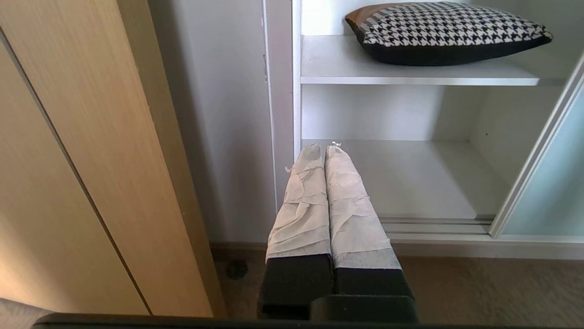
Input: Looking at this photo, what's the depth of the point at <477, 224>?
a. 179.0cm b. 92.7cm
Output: b
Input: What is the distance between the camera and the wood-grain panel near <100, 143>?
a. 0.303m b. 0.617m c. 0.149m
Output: a
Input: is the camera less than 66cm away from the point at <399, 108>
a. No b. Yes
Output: a
